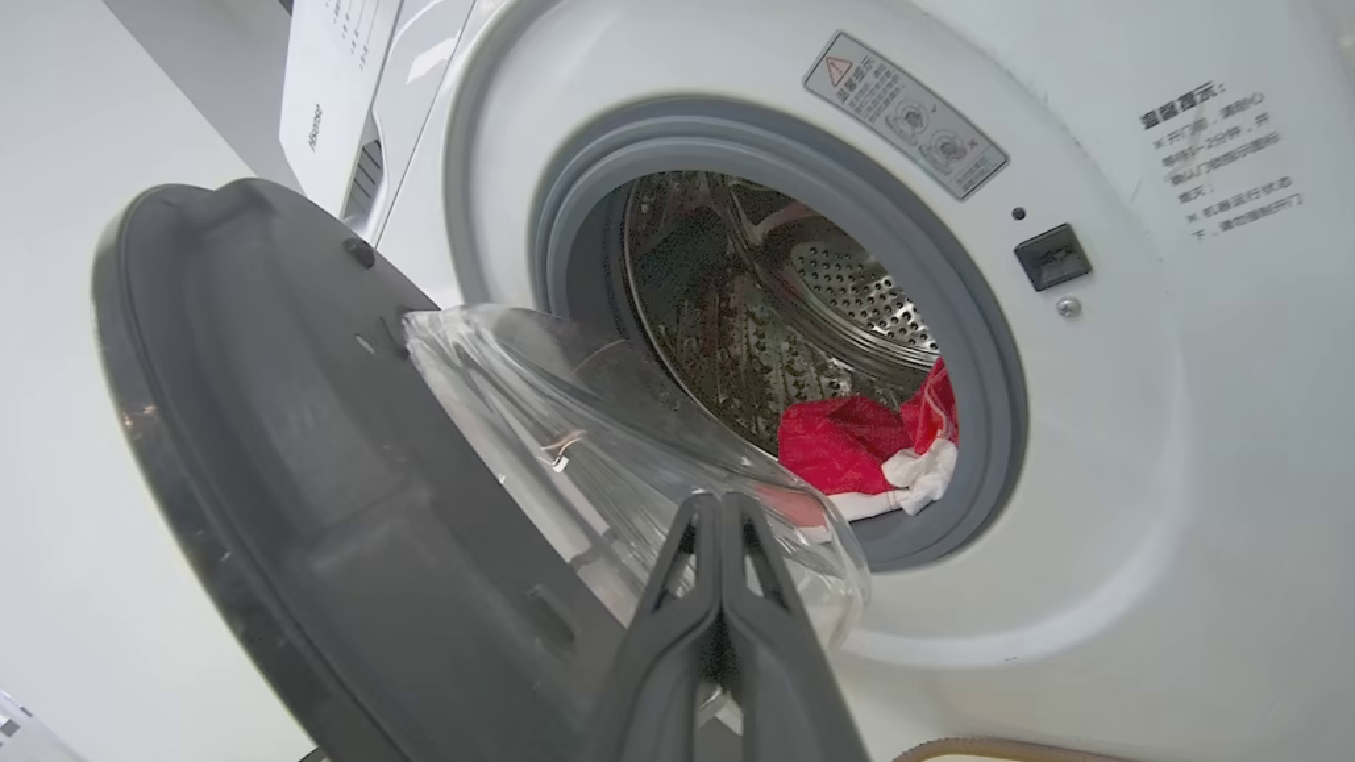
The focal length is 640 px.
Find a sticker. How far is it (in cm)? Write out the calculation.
Position in the image: (853, 76)
Opposite edges: (821, 56), (989, 177)
Span in the image = sqrt((989 - 821)^2 + (177 - 56)^2) = 207 px
Real span ≈ 8.3 cm
Distance from the camera = focal length * real span / span in the image = 640 * 8.3 / 207 = 25.7 cm
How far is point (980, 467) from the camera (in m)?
0.346
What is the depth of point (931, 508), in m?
0.391
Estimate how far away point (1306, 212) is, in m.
0.188
